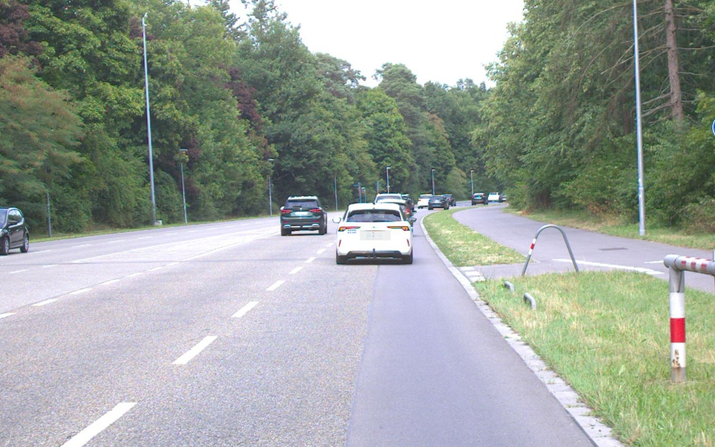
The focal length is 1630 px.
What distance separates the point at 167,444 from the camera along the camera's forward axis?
34.3 ft

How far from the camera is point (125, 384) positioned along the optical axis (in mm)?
14091

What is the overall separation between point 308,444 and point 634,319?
10012mm

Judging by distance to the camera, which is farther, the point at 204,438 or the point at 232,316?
the point at 232,316

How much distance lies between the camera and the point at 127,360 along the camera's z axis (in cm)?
1600

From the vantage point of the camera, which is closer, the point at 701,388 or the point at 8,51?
the point at 701,388

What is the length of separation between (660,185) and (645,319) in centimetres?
3605

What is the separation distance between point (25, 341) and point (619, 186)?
4869 cm

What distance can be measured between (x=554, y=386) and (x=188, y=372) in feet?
11.6

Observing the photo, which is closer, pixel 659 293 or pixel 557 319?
pixel 557 319

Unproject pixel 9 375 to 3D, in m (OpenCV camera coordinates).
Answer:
(-3.17, 1.38, 14.85)

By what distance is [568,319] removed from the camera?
19.4 meters

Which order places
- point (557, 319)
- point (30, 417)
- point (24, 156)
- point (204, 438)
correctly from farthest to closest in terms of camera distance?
point (24, 156) → point (557, 319) → point (30, 417) → point (204, 438)

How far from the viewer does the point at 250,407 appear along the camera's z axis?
12.2m

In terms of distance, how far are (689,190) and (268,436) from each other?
38276 mm

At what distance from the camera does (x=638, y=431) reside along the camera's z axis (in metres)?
10.2

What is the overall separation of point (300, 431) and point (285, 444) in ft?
1.82

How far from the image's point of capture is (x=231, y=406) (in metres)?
12.4

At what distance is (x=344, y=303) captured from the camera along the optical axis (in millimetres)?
24048

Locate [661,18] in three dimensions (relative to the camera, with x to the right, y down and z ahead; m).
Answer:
(10.93, -7.31, 58.39)

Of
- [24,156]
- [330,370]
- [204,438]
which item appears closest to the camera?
[204,438]

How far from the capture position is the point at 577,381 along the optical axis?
44.2 feet

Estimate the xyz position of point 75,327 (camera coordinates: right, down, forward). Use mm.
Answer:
(-3492, 1279, 20211)
